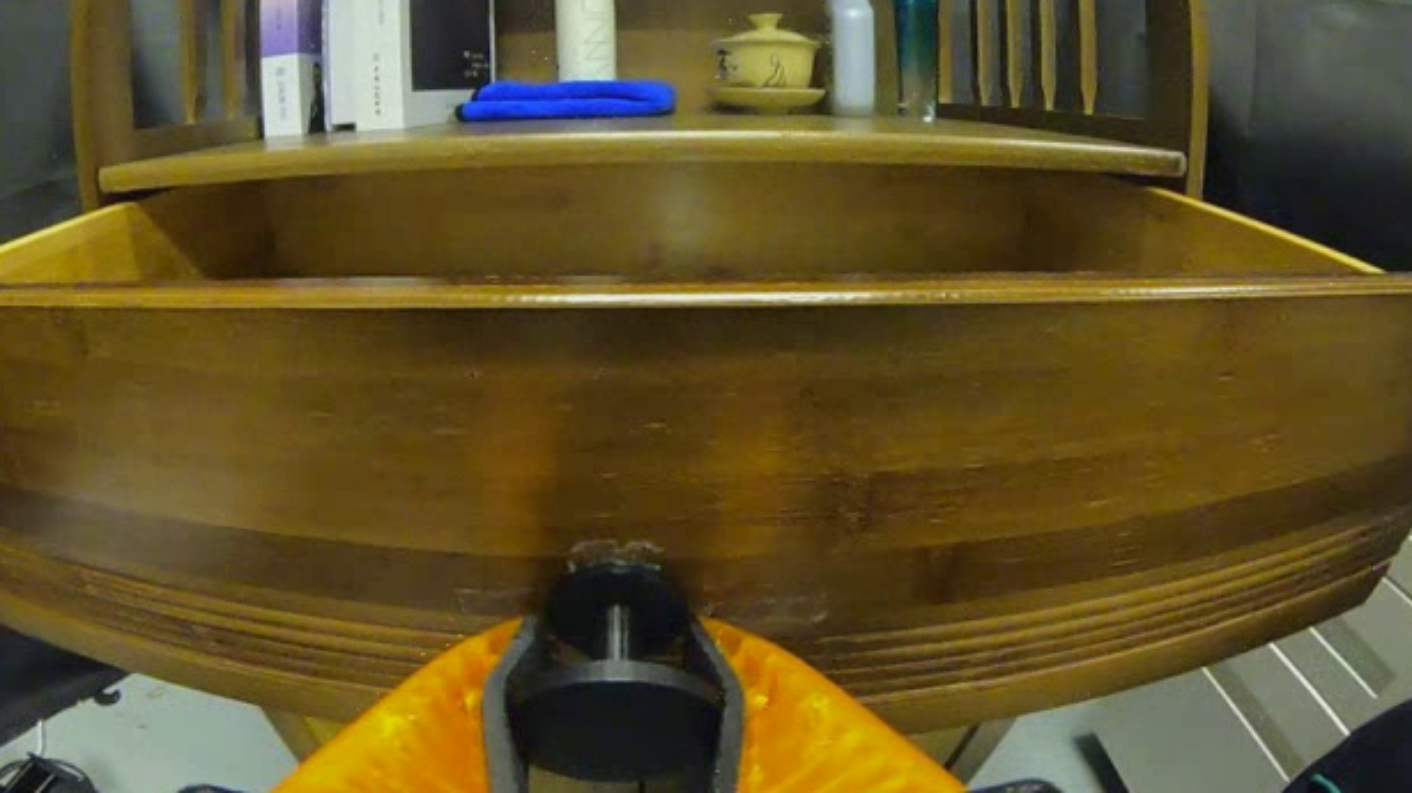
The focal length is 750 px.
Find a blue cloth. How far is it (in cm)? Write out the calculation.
Location: (516, 99)
Edge pixels: (465, 102), (672, 97)
Size in pixels = sqrt((672 - 465)^2 + (102 - 97)^2) = 207 px
True size: about 13.6 cm
Depth = focal length * true size / size in pixels = 750 * 13.6 / 207 = 49.3 cm
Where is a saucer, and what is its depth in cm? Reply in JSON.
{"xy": [771, 99], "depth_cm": 49.2}
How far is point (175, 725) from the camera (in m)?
0.790
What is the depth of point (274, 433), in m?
0.139
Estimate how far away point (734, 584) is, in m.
0.145
